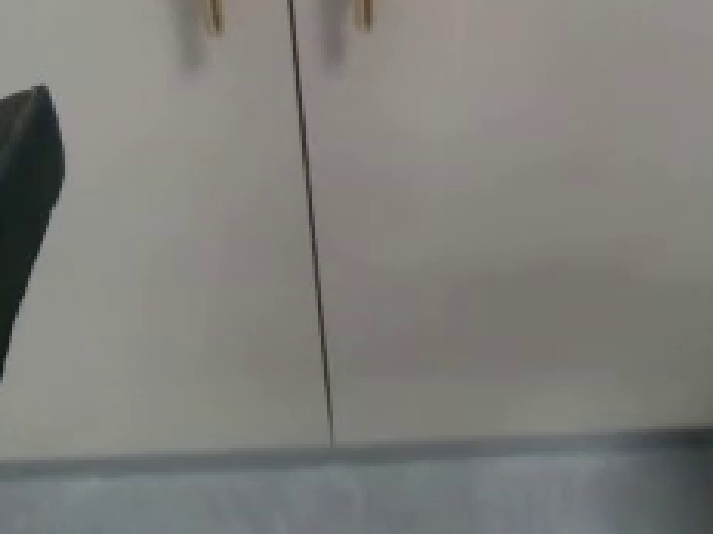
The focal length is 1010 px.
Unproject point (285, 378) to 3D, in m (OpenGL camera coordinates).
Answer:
(-0.055, -0.085, -0.797)

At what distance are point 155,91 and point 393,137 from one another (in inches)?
5.74

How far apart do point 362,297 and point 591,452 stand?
0.37 meters

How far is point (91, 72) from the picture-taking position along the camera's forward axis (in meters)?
0.56

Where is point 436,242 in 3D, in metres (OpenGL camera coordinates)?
(0.055, 0.018, -0.691)

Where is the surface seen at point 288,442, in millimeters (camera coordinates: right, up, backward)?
(-57, -145, -863)

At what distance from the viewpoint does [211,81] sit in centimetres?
57.5

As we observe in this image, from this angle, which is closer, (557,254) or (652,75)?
(652,75)

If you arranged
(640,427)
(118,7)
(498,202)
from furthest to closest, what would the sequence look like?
(640,427) → (498,202) → (118,7)

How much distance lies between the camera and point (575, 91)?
59.4cm

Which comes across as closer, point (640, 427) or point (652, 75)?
point (652, 75)

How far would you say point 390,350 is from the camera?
30.70 inches

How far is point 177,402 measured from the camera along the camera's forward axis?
2.657 ft

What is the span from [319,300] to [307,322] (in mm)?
25

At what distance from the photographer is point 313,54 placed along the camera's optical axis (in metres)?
0.57

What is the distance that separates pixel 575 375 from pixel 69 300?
395 mm

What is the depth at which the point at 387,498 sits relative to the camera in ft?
3.16

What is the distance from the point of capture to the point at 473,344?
0.78m

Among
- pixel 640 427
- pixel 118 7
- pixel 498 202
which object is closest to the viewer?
pixel 118 7

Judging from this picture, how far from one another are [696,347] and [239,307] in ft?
1.17

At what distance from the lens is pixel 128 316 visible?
2.383ft

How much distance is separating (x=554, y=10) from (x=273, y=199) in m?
0.22

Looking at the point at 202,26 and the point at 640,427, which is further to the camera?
the point at 640,427
